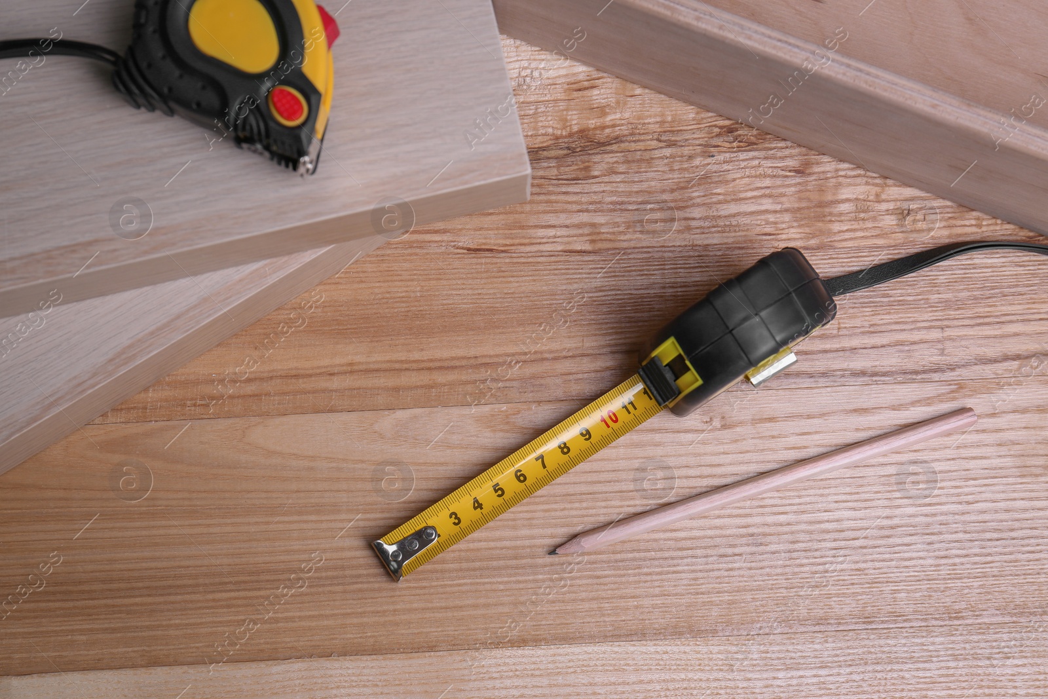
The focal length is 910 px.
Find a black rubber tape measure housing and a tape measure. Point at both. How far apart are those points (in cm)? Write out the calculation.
Black rubber tape measure housing: at (747, 323), depth: about 31.7 cm
Tape measure: at (660, 384), depth: about 33.6 cm
Offset across the image: about 3.5 cm
Depth offset = 33.6 - 31.7 = 1.9 cm
Distance = sqrt(offset across the image^2 + depth offset^2) = sqrt(3.5^2 + 1.9^2) = 4.0 cm
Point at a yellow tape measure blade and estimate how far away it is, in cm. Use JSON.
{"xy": [517, 478], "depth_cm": 34.6}
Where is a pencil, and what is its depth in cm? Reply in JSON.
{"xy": [767, 483], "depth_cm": 35.1}
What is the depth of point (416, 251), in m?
0.360
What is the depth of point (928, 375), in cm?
36.5
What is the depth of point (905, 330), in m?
0.365
